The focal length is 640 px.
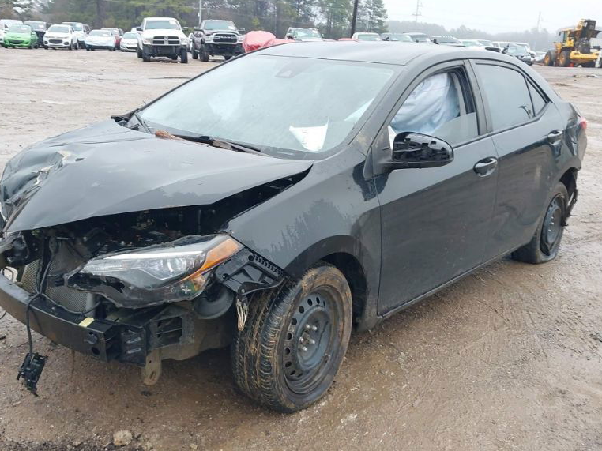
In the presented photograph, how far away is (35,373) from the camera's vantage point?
272 centimetres

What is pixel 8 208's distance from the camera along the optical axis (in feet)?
10.6

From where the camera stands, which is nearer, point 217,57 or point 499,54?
point 499,54

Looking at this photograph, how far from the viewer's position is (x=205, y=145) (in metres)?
3.37

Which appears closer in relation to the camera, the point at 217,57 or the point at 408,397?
the point at 408,397

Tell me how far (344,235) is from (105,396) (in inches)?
57.2

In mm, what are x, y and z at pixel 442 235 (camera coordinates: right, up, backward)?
(831, -62, -3798)

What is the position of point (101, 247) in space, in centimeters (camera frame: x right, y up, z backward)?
(-88, -10, -277)

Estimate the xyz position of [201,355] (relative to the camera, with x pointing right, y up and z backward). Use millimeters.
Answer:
(-560, -727, -3517)

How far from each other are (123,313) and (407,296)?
68.3 inches

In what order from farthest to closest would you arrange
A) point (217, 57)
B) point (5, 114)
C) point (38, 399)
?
point (217, 57), point (5, 114), point (38, 399)

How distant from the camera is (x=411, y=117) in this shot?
3.66 meters

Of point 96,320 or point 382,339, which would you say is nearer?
point 96,320

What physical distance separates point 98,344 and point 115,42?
1654 inches

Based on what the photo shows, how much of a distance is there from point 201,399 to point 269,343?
63cm

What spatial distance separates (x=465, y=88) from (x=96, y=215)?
260 centimetres

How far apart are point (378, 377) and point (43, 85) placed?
49.5 feet

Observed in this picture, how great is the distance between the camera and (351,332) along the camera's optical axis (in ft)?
11.9

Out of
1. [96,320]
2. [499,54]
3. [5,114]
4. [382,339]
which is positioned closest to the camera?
[96,320]

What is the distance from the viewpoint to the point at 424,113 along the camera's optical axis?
12.4 feet

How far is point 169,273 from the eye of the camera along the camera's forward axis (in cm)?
249

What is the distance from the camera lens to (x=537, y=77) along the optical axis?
5.26 metres

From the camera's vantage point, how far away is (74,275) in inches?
102
